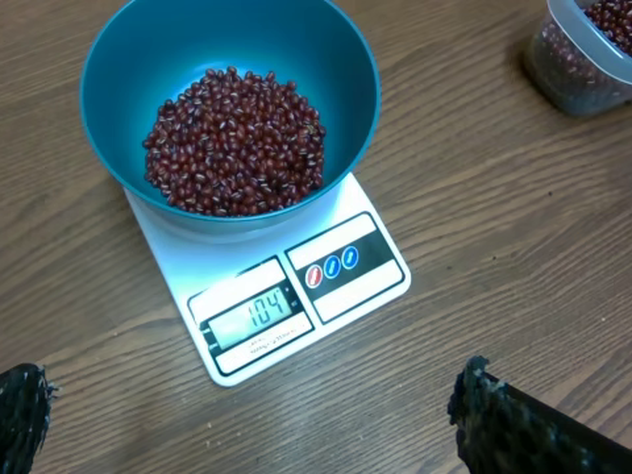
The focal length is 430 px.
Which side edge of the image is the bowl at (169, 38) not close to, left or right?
Right.
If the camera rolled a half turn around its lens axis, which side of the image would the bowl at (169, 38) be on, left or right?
Right.
